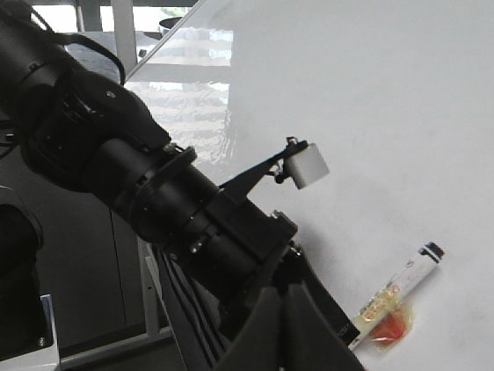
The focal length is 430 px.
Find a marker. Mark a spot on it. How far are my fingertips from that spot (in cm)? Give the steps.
Where the fingertips would meet: at (287, 318), depth: about 11.7 cm
Marker: at (431, 254), depth: about 32.2 cm
Ahead = object depth - fingertip depth = 32.2 - 11.7 = 20.5 cm
Right of the fingertips: about 10.9 cm
Down from the fingertips: about 0.7 cm
Total distance = sqrt(ahead^2 + right^2 + down^2) = sqrt(20.5^2 + 10.9^2 + 0.7^2) = 23.2 cm
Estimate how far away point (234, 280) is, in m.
0.258
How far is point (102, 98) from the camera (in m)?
0.250
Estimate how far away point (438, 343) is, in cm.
29.0
